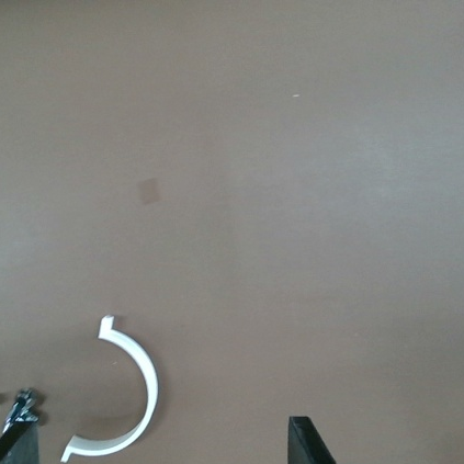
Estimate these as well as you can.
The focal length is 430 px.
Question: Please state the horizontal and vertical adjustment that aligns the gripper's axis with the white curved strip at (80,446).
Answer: left by 132 mm; down by 198 mm

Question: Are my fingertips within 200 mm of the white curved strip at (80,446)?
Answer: no

